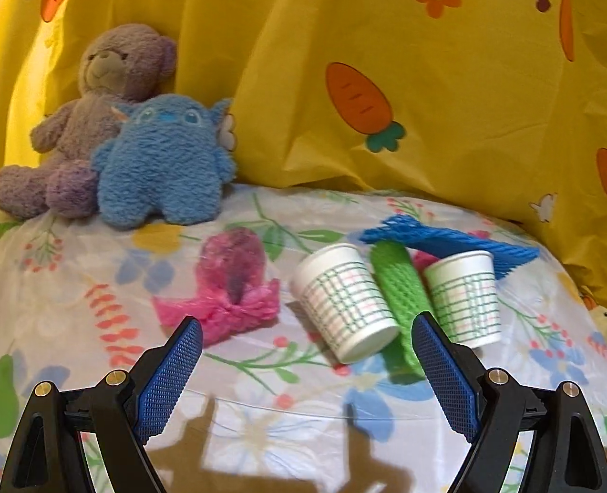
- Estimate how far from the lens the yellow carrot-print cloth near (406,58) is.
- 34.3 centimeters
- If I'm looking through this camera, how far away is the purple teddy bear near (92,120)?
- 34.4 centimeters
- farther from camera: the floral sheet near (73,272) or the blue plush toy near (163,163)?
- the blue plush toy
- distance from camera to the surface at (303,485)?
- 13.3 centimeters
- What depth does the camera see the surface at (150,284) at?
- 25.2 centimeters
